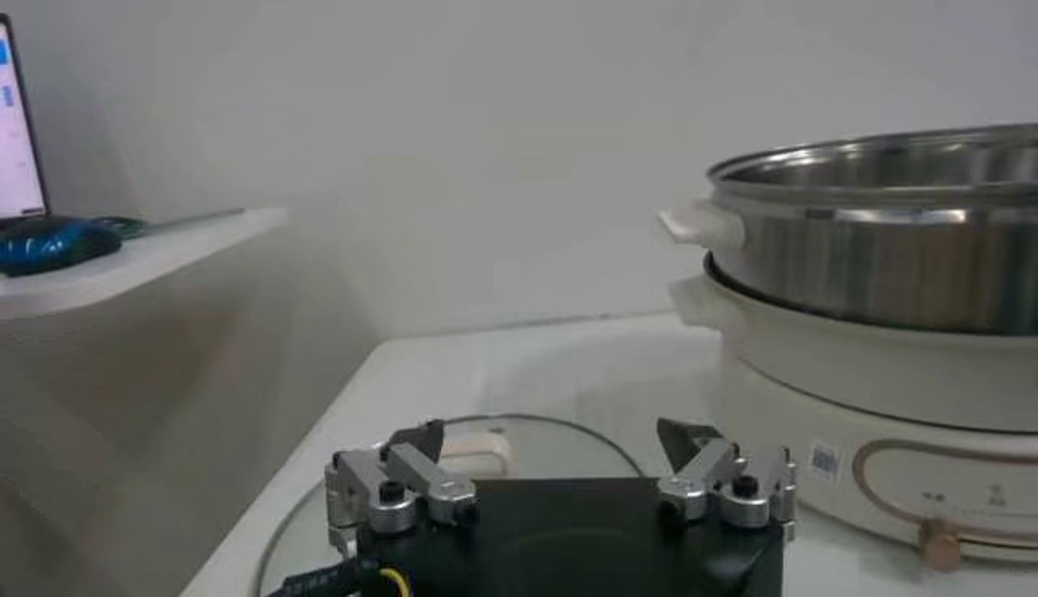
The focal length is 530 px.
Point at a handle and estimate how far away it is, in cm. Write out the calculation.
Position in the image: (701, 224)
Opposite edges: (662, 224), (743, 224)
Apparent span = 743 − 662 = 81 px
Actual span ≈ 5.4 cm
Depth = focal length × actual span ÷ apparent span = 530 × 5.4 ÷ 81 = 35.3 cm
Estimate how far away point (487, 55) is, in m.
0.635
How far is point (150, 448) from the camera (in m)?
0.844
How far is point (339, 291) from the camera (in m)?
0.744
